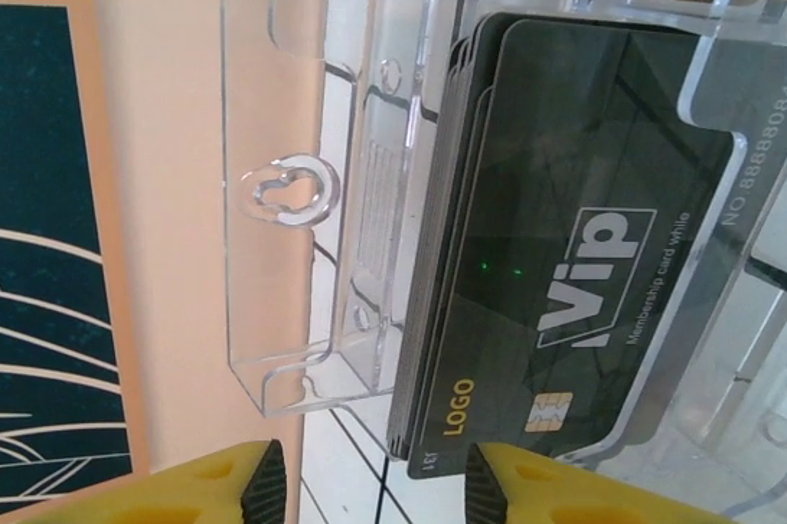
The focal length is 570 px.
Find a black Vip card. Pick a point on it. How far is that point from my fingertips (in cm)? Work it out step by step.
Where the fingertips would meet: at (374, 468), depth ≈ 9.4 cm
Black Vip card: at (572, 182), depth ≈ 9.0 cm
Ahead = object depth − fingertip depth = 9.0 − 9.4 = -0.4 cm
Right of the fingertips ≈ 3.1 cm
Down from the fingertips ≈ -4.7 cm
Straight-line distance = √(ahead² + right² + down²) = √((-0.4)² + 3.1² + (-4.7)²) = 5.6 cm
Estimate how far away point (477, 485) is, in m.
0.090
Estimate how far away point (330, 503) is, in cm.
38.2
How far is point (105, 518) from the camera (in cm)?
6.8
